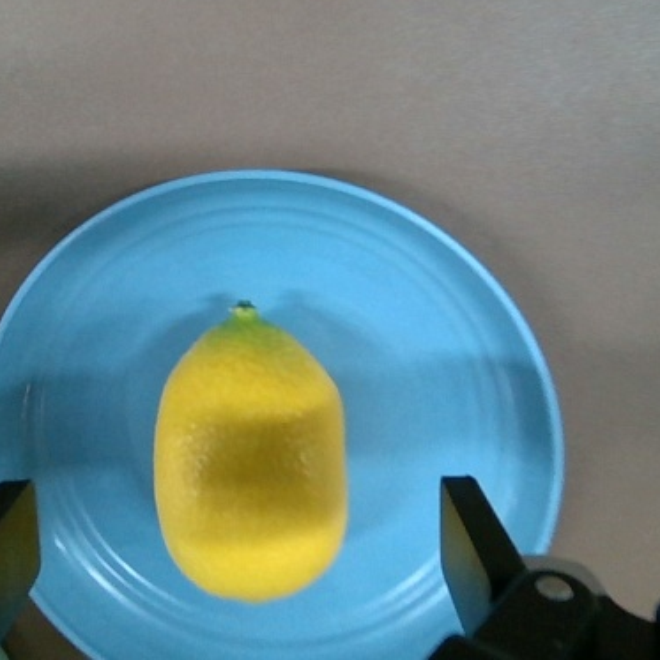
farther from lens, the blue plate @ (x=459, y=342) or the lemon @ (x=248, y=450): blue plate
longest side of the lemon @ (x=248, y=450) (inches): 3.4
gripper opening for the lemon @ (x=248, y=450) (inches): 2.1
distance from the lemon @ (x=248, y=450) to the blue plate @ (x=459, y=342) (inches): 3.2
